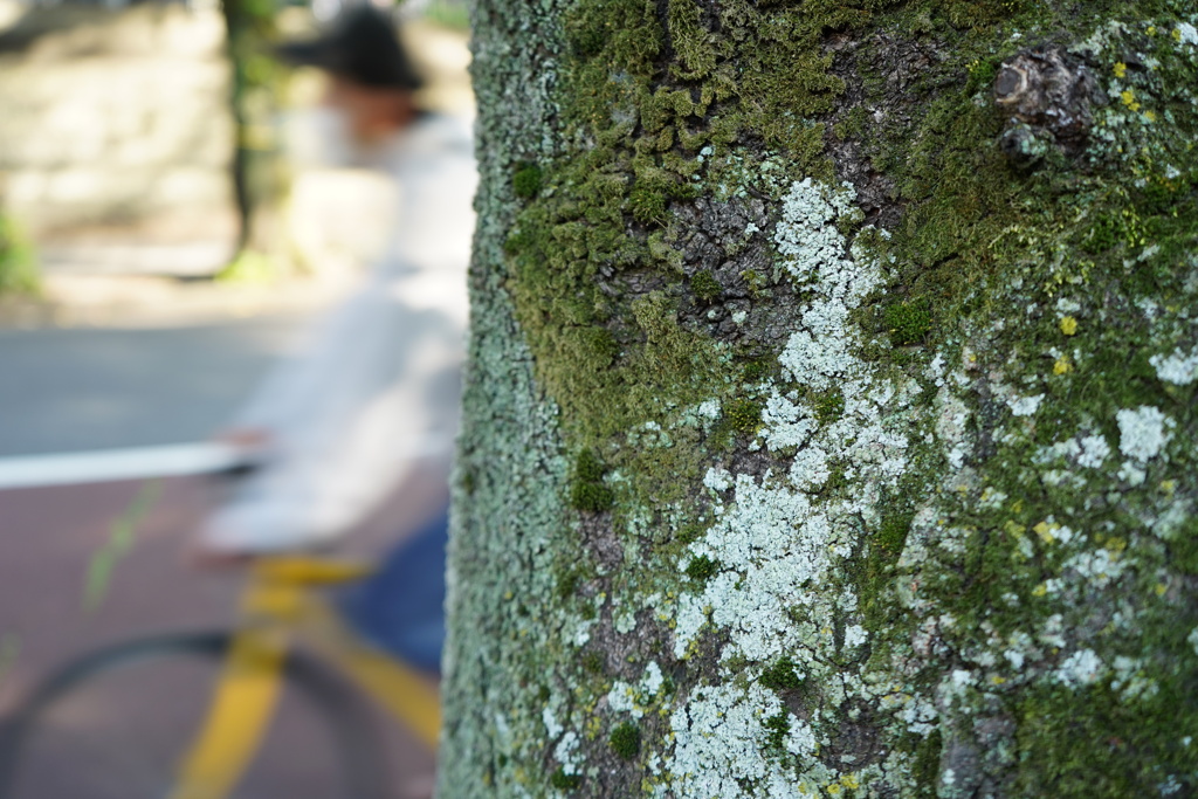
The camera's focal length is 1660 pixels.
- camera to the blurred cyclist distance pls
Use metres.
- 2.54m.
